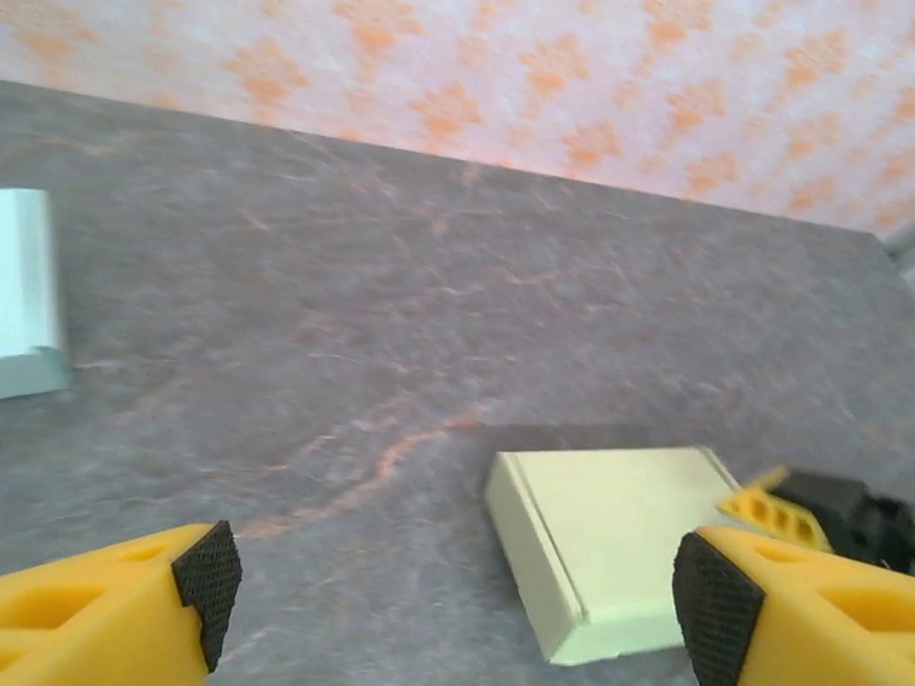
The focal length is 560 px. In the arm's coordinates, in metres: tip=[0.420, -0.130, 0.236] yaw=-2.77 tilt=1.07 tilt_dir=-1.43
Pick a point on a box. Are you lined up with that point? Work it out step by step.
Box: at (592, 522)
Where the gripper would land, going straight down: (289, 653)
Error right in the image ≈ 0.138 m
Error up in the image ≈ 0.059 m
Image right, in the arm's axes = (cos(yaw), sin(yaw)) = (cos(-2.77), sin(-2.77)) = (-0.932, -0.363)
Image up, in the arm's axes = (-sin(yaw), cos(yaw)) = (0.363, -0.932)
Move = error right * image right + error up * image up = 0.138 * (-0.932, -0.363) + 0.059 * (0.363, -0.932) = (-0.107, -0.105) m
New position = tip + move = (0.420, -0.130) + (-0.107, -0.105) = (0.313, -0.235) m
Distance to move = sqrt((-0.107)^2 + (-0.105)^2) = 0.150 m
Lined up (within 0.02 m)? 0.150 >= 0.02, so no
